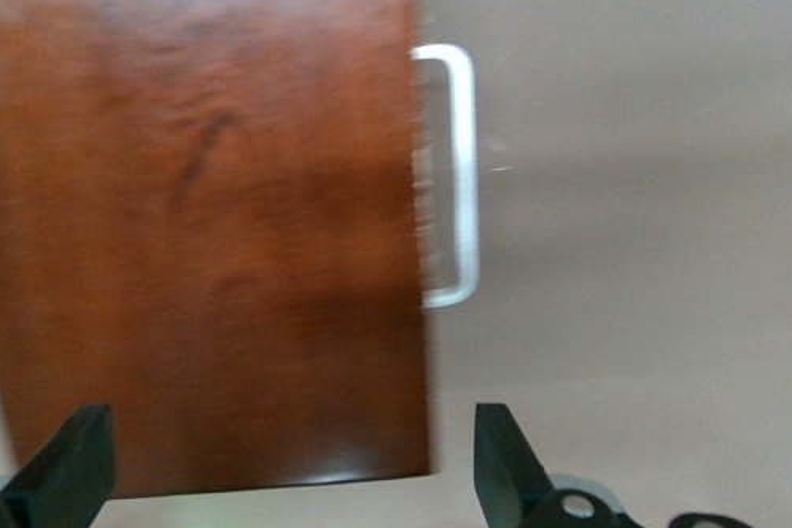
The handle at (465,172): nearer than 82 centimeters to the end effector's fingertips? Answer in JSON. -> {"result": true}
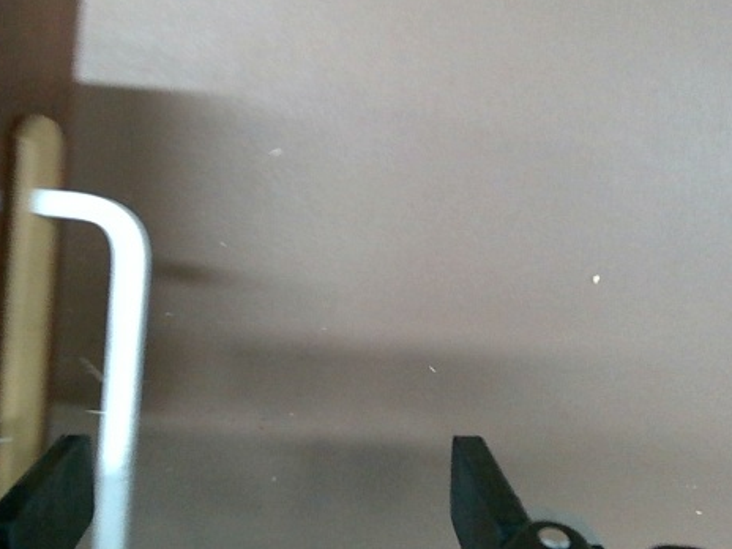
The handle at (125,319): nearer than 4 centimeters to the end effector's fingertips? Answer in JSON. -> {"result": false}
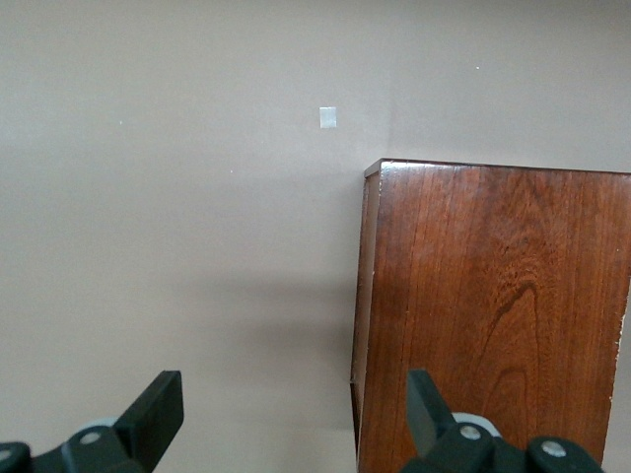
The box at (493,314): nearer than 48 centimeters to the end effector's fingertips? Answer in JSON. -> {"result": true}
